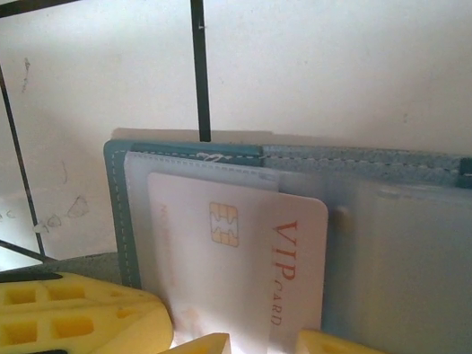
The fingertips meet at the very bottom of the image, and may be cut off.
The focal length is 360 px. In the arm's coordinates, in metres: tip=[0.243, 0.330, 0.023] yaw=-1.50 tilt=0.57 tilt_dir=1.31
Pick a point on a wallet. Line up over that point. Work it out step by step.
Wallet: pixel (435, 252)
Going straight down, the gripper lands at: (272, 342)
Offset right in the image ~ 0.036 m
Offset up in the image ~ 0.032 m
Image right, in the arm's axes = (cos(yaw), sin(yaw)) = (cos(-1.50), sin(-1.50)) = (0.071, -0.997)
Image up, in the arm's axes = (-sin(yaw), cos(yaw)) = (0.997, 0.071)
Move = offset right * image right + offset up * image up = 0.036 * (0.071, -0.997) + 0.032 * (0.997, 0.071) = (0.034, -0.034) m
New position = tip + move = (0.243, 0.330) + (0.034, -0.034) = (0.277, 0.296) m
Distance to move = sqrt(0.034**2 + (-0.034)**2) = 0.048 m
Lined up to begin with (within 0.02 m)? 0.048 >= 0.02, so no
